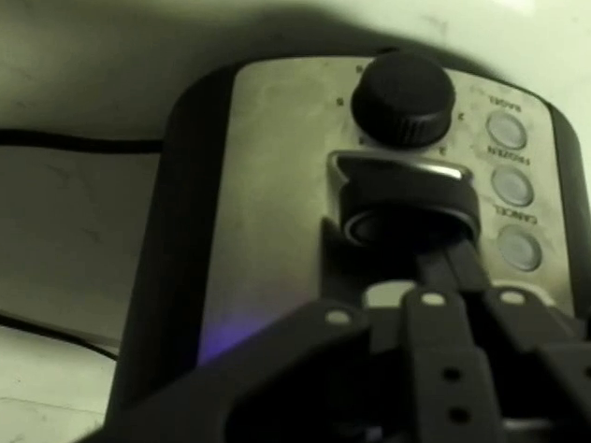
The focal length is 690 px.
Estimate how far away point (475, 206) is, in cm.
18.5
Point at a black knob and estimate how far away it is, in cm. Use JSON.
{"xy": [403, 100], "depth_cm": 19.1}
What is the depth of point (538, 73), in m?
0.238
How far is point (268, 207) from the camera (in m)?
0.191
